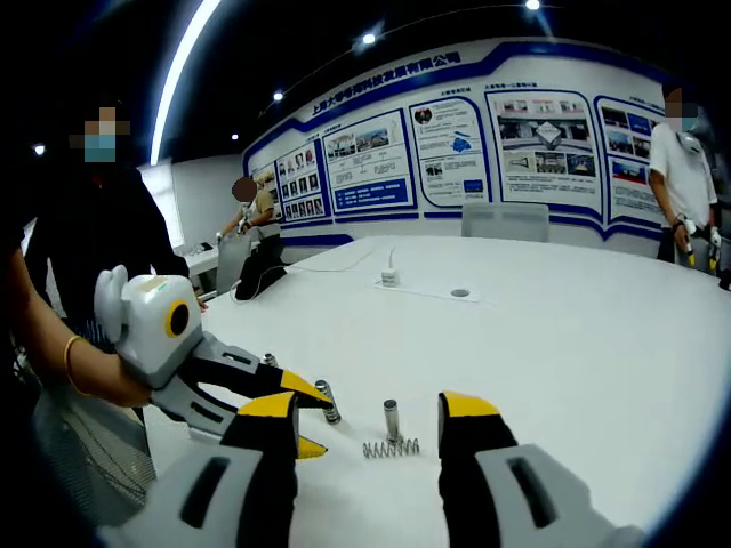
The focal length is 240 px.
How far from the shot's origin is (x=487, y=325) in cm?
35.6

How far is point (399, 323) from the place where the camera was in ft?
1.350

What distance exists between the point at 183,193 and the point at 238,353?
4797 millimetres

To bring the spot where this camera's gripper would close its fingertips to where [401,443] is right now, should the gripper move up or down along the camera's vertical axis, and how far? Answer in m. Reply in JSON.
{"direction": "down", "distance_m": 0.093}

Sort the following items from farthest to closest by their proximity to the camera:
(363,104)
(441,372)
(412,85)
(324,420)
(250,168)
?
(250,168), (363,104), (412,85), (441,372), (324,420)

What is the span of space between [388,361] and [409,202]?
2.269m

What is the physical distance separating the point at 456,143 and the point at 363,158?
1072mm

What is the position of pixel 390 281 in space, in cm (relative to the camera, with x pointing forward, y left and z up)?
(56.5, -4.8, 0.2)

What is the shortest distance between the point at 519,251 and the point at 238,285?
3.006ft

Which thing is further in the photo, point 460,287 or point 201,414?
point 460,287

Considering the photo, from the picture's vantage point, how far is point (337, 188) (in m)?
2.855

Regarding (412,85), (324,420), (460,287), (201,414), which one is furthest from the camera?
(412,85)

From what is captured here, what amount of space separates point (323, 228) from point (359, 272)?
274.7 cm

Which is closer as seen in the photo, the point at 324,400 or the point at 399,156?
the point at 324,400

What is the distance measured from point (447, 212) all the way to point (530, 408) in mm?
2195

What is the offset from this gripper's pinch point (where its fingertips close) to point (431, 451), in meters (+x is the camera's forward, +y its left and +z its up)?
(0.052, -0.053, -0.095)

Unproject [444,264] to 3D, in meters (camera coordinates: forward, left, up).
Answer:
(0.689, -0.223, 0.053)

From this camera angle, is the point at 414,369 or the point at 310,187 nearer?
the point at 414,369

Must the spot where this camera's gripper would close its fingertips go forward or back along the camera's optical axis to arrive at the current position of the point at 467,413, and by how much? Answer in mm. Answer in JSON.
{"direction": "back", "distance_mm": 56}

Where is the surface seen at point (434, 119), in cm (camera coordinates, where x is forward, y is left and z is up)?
(180.4, -60.2, 151.8)

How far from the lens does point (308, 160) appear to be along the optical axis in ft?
9.673

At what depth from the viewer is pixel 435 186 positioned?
6.910 ft

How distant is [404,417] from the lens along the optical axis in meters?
0.224

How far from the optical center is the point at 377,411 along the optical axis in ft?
0.781

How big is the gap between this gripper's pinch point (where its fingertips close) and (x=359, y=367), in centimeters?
20.1

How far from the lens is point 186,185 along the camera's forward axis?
3227 mm

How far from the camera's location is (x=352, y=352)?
13.89 inches
